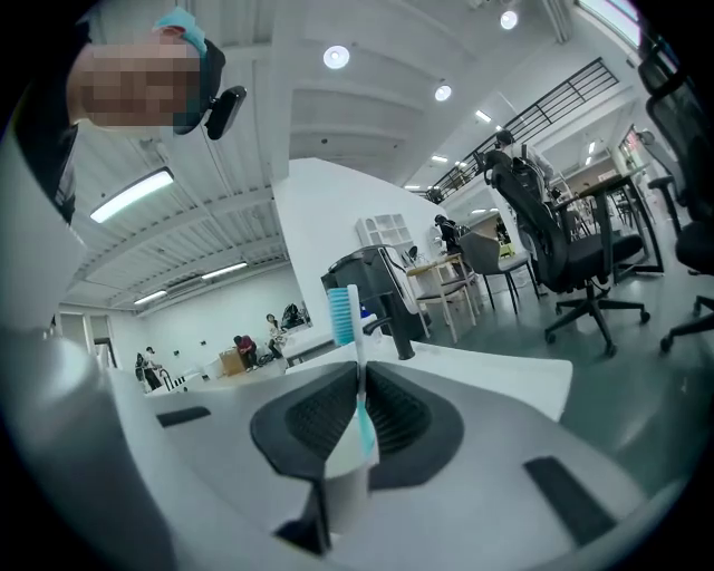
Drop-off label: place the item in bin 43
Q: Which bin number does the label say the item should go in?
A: Bin 43
Q: How far from the camera would you say the spot at column 454, row 358 is in meters?
A: about 0.31 meters
Q: Checking: how far is the spot at column 402, row 128 from the spot at column 331, row 280 in meters?
A: about 6.94 meters
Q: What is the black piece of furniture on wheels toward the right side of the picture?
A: It is a black office chair.
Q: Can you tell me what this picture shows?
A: A gripper holds a toothbrush in a bright, open indoor space with office chairs, tables and several people in the background.
Q: Who's farther from the camera here, the spot at column 402, row 128 or the toothbrush at pixel column 343, row 317?
A: the spot at column 402, row 128
Q: The toothbrush at pixel column 343, row 317 from the spot at column 453, row 203, distance in meters?
A: about 7.30 meters
